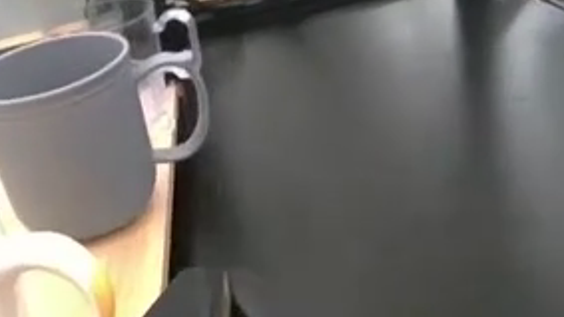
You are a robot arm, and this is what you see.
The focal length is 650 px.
Do you think the spot at pixel [32, 248] or the spot at pixel [551, 78] is closer to the camera?
the spot at pixel [32, 248]

Could you estimate how far the spot at pixel [74, 224] is from the camera?
0.324 meters

At what distance from the camera does the spot at pixel [531, 152] appear?
0.436 meters

Say the depth of the spot at pixel [509, 88].
0.511 meters

How distant is the spot at pixel [32, 248] from the spot at pixel [44, 290]?
0.046 meters

Out of the spot at pixel [295, 68] and the spot at pixel [44, 290], which one is the farther away?
the spot at pixel [295, 68]

